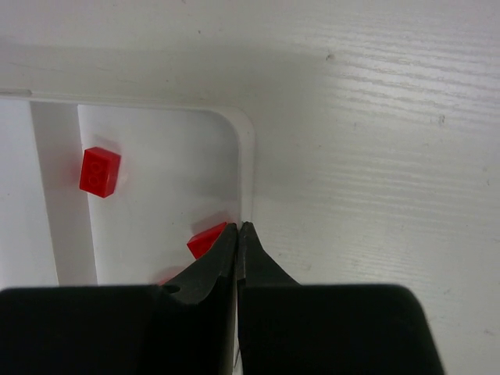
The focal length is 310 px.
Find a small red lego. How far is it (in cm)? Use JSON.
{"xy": [101, 163], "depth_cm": 16.7}
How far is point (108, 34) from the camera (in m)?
0.157
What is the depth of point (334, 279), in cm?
18.0
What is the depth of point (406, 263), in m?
0.171
